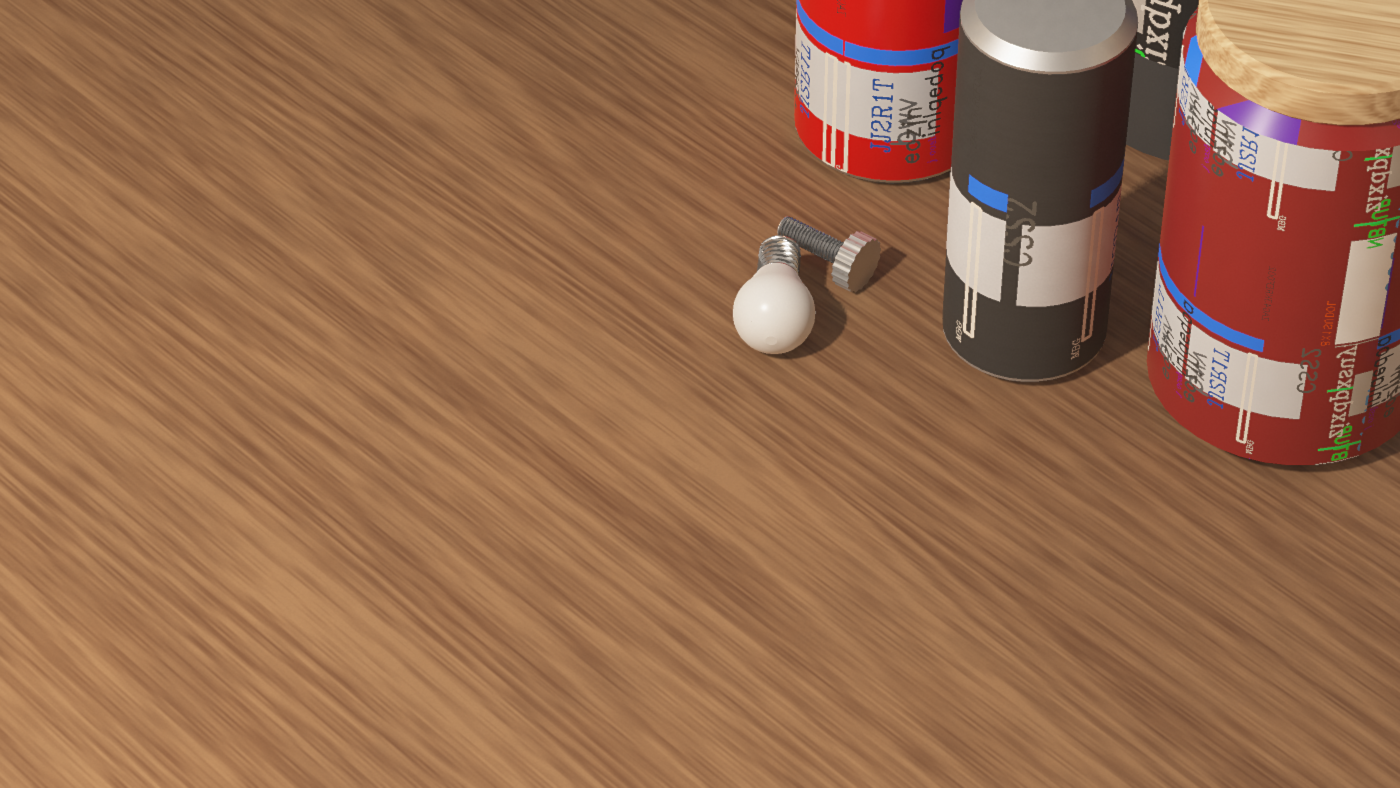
Say how far the bulb at 775,300 is from the can at 1036,182.
[1] 101 mm
[2] 164 mm
=> 1
Need depth of the spot at pixel 348,415 from the camera.
[1] 1152 mm
[2] 588 mm
=> 1
Please tell me the depth of the spot at pixel 1296,79 as seen from the camera.
[1] 1031 mm
[2] 144 mm
[3] 535 mm
[4] 277 mm
=> 1
